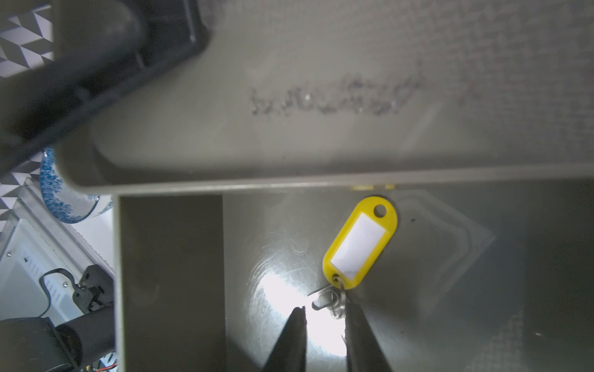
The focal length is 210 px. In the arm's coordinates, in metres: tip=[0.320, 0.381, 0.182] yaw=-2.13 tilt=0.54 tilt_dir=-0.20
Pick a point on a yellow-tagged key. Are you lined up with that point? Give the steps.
Yellow-tagged key: at (368, 230)
Spot straight below the gripper: (319, 288)
Gap right in the picture ≈ 0.026 m
Gap up in the picture ≈ 0.033 m
Picture right, in the arm's axes = (cos(yaw), sin(yaw)) = (cos(-2.13), sin(-2.13)) = (-0.531, -0.848)
Picture up, in the arm's axes = (-sin(yaw), cos(yaw)) = (0.848, -0.531)
Move = gap right · picture right + gap up · picture up = 0.026 · (-0.531, -0.848) + 0.033 · (0.848, -0.531) = (0.014, -0.040) m
Target = tip + move = (0.320, 0.381) + (0.014, -0.040) = (0.334, 0.341) m
Distance to move = √(0.014² + (-0.040)²) = 0.042 m
Lined up (within 0.02 m)? 0.042 ≥ 0.02, so no
